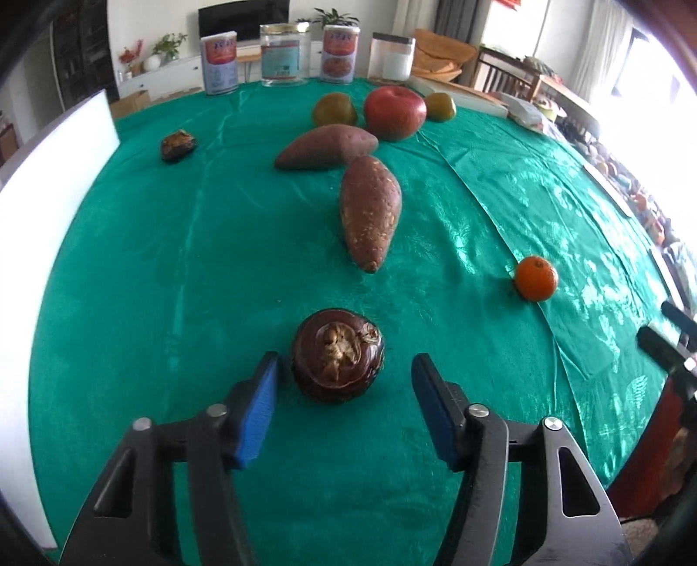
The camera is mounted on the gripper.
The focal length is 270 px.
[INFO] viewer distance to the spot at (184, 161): 22cm
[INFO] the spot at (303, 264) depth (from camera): 16cm
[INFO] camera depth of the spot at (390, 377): 13cm
